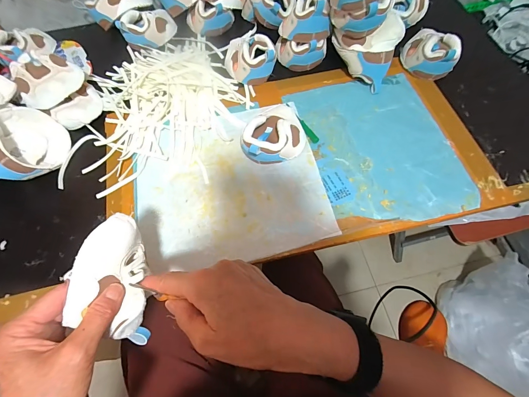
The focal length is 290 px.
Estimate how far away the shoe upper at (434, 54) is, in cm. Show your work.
Opposite edges: (399, 53), (461, 53)
Actual size: about 11.0 cm
Size in the image = 461 - 399 = 62 px
Depth = focal length * actual size / size in the image = 290 * 11.0 / 62 = 51.5 cm
